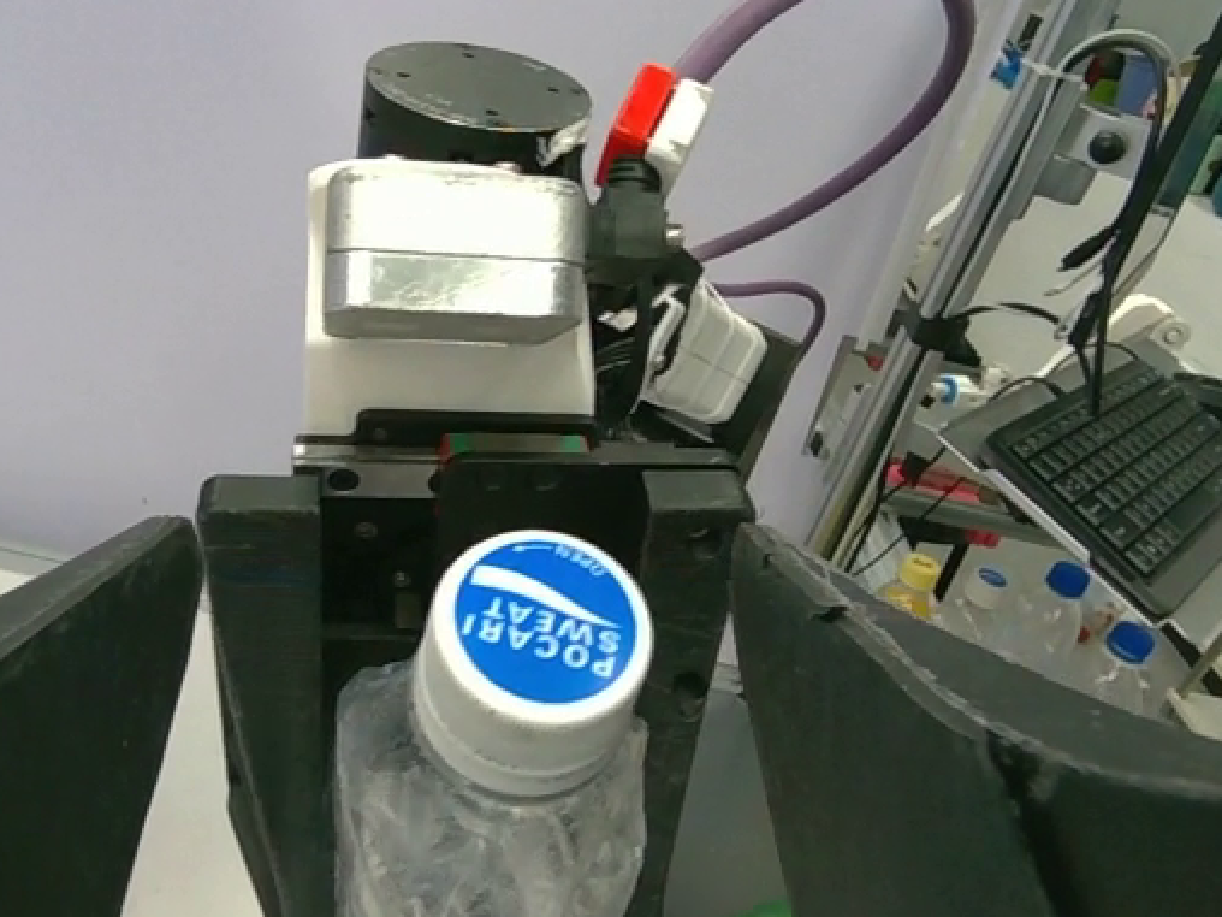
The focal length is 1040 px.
Moving the blue label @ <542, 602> over to the bottle cap @ <917, 571> requires a horizontal shift in the frame to the right.
Pushing the blue label to the blue cap @ <1122, 648> moves it, in depth from the camera, farther
direction to move the blue cap @ <1122, 648> to reach the bottle cap @ <917, 571>, left or right: left
the depth move for the blue label to reach the bottle cap @ <917, 571>, relative to the camera, is farther
